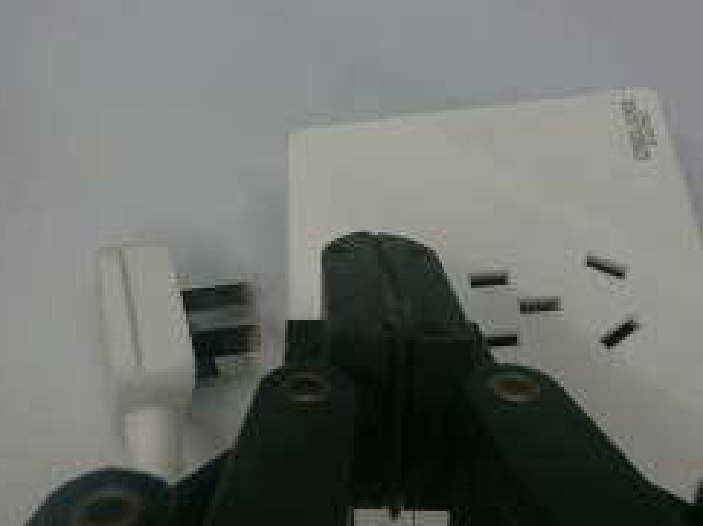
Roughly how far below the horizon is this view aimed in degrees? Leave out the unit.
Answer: 69
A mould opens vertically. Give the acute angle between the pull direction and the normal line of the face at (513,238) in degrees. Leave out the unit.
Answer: 1
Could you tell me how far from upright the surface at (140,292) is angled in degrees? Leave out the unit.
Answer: 59
